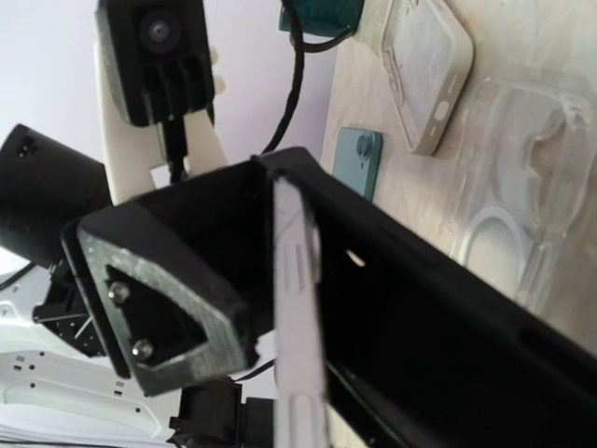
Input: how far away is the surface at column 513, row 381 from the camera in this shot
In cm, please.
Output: 7.6 cm.
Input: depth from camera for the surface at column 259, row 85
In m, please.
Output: 0.669 m.
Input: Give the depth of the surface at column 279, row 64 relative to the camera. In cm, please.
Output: 66.6 cm.
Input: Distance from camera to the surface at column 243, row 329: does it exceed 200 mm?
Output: No.
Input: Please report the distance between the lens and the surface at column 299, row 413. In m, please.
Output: 0.065 m.
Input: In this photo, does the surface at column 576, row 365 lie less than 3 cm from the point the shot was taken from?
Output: No.
